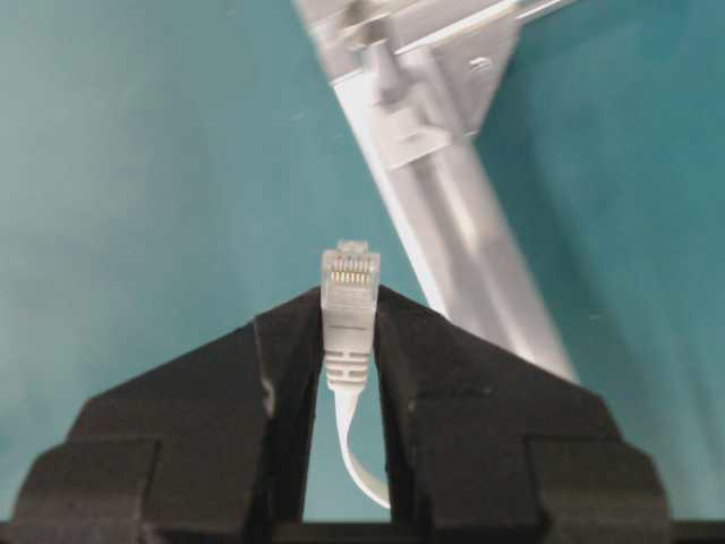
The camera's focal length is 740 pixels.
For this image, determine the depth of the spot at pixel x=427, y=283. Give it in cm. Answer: 22.3 centimetres, roughly.
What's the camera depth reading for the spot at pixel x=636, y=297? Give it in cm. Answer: Maybe 24.1 centimetres.
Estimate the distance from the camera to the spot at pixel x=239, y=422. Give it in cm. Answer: 8.0 centimetres, roughly.
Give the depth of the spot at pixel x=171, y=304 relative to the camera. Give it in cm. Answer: Somewhere near 26.0 centimetres.
